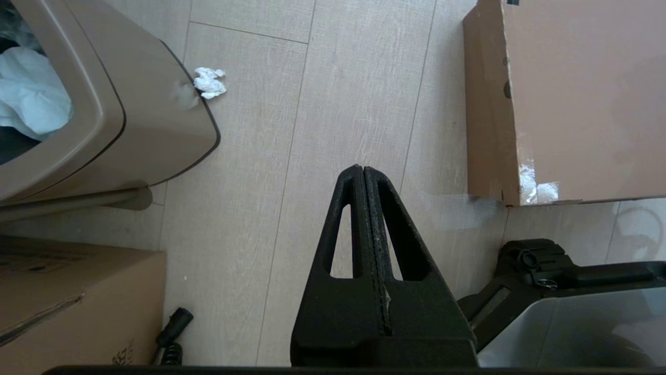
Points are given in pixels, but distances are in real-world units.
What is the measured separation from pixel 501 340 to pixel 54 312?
49.8 cm

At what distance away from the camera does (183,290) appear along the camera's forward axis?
24.66 inches

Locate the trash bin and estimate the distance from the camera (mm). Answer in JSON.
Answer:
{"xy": [104, 120], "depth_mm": 304}

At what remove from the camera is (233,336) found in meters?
0.634

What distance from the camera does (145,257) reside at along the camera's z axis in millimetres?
565

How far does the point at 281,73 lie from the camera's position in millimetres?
594

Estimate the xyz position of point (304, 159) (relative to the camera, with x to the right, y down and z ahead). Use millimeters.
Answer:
(-51, -58, 607)

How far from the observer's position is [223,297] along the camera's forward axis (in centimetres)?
62.7

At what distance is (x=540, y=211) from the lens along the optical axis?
62.1 centimetres

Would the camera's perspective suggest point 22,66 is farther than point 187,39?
No

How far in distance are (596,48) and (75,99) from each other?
0.612m

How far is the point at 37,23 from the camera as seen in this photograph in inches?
12.18

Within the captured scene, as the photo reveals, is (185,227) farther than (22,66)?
Yes

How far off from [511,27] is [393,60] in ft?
0.644

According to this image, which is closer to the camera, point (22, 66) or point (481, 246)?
point (22, 66)

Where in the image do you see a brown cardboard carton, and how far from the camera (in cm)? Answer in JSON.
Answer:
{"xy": [78, 308], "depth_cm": 41.7}

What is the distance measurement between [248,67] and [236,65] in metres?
0.021

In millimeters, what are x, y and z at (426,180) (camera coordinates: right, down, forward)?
(169, -20, 612)

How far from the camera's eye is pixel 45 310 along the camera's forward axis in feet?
1.215
